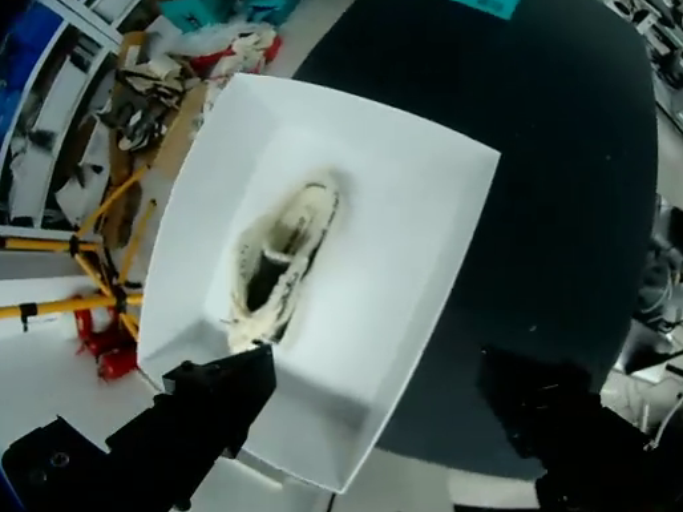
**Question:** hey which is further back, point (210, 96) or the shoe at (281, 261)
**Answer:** point (210, 96)

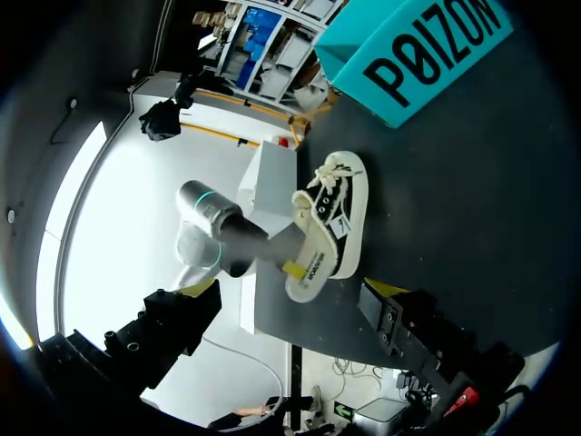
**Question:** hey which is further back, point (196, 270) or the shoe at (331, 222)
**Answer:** point (196, 270)

